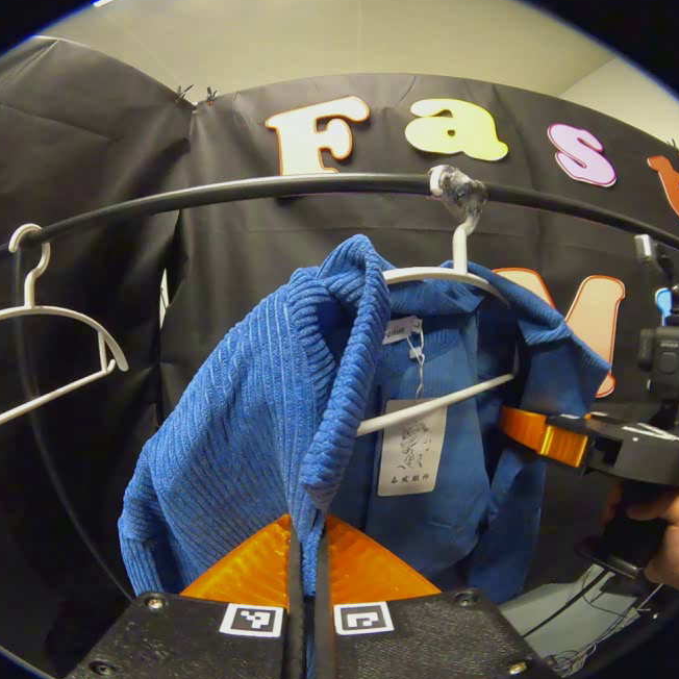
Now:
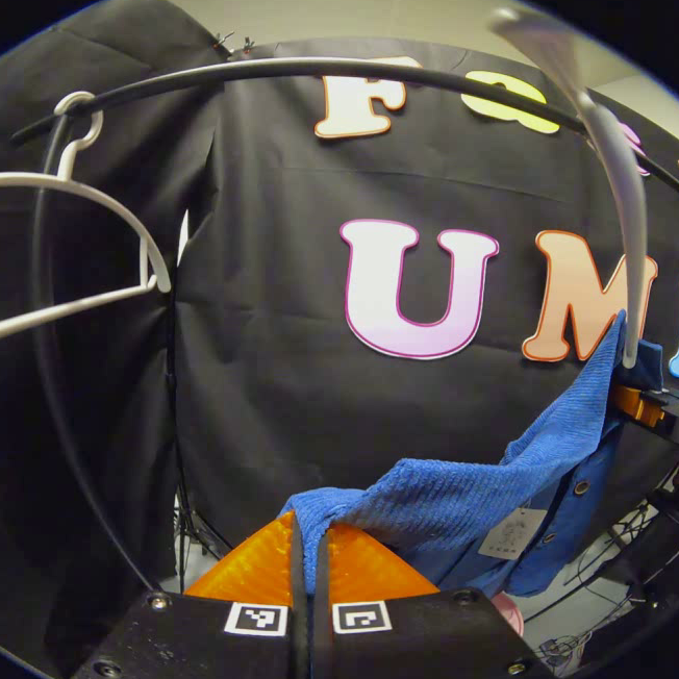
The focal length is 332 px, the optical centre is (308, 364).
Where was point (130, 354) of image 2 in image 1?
[121, 409]
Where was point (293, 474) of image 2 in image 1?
hidden
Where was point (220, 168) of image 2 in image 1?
[189, 235]
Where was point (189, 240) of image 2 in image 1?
[169, 304]
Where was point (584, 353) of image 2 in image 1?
hidden
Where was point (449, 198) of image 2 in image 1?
[398, 247]
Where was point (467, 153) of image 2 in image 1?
[414, 198]
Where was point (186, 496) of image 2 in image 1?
hidden
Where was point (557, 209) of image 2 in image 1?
[507, 244]
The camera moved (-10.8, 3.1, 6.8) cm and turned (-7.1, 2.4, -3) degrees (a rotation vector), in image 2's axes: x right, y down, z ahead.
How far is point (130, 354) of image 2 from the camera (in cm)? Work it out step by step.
Same point in image 1: (121, 409)
Lens distortion: too large to triangulate
Depth by eye ≈ 59.1 cm
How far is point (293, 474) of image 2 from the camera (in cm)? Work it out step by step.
Same point in image 1: hidden, so can't triangulate
Depth by eye ≈ 74.2 cm
